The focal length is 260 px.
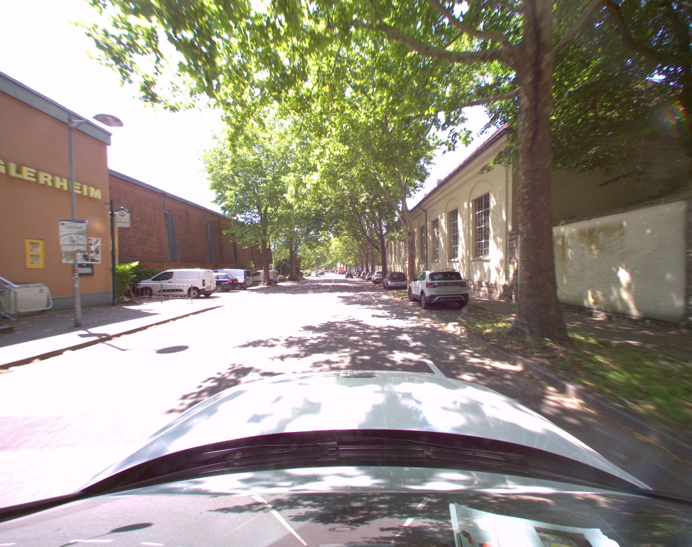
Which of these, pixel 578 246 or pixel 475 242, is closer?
pixel 578 246

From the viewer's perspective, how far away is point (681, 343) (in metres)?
4.61

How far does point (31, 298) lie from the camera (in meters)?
8.57

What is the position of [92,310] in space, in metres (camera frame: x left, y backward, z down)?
(10.46, -10.49, 1.53)

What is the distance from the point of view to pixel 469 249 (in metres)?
15.0

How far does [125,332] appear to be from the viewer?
685 cm

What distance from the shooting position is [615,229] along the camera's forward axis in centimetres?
661

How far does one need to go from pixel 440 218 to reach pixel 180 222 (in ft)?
68.9

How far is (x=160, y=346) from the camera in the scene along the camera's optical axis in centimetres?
576

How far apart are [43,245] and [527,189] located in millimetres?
14938

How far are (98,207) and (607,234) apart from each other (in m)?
18.5

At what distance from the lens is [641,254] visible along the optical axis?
19.8 feet

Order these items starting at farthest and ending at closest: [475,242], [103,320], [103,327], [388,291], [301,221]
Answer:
[301,221]
[388,291]
[475,242]
[103,320]
[103,327]

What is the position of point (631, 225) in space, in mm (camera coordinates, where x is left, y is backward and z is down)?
(-6762, -6239, -1105)

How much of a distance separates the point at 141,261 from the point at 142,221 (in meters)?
2.75

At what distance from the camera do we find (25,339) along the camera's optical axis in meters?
5.97

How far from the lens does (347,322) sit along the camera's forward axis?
8.10 m

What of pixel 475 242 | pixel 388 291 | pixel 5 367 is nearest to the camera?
pixel 5 367

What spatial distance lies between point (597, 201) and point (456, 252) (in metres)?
7.44

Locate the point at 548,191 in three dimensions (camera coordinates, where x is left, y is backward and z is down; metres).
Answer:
(-3.53, -4.63, -1.42)

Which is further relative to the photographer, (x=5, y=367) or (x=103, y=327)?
(x=103, y=327)

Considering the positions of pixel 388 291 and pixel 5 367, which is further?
pixel 388 291

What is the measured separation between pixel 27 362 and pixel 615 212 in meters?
13.0
